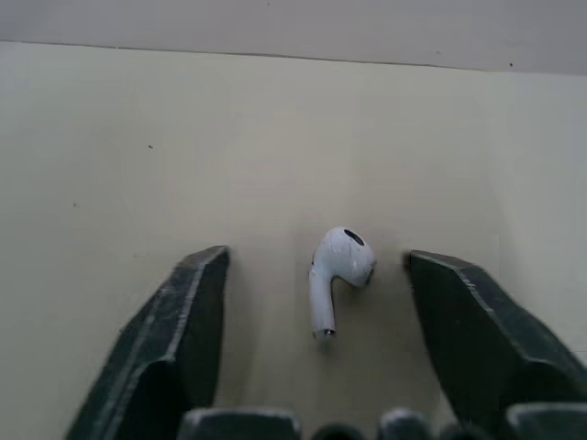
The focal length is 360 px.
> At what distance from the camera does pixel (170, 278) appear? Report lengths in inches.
Roughly 2.9 inches.
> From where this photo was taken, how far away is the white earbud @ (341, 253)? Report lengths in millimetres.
I'd say 93 millimetres.
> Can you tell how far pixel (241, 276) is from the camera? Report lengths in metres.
Roughly 0.104 metres from the viewpoint.
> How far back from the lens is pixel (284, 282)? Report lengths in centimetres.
10.3 centimetres from the camera.
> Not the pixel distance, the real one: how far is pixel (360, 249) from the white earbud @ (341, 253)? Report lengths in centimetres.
0.5 centimetres
